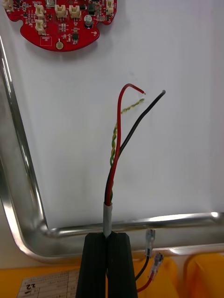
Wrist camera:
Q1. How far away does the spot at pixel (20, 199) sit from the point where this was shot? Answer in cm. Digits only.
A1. 19

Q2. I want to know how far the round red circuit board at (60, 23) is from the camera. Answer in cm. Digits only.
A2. 15

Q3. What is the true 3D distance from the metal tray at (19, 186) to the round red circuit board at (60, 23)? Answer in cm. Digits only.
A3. 15

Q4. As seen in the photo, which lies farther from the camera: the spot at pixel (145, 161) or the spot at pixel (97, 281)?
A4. spot at pixel (145, 161)

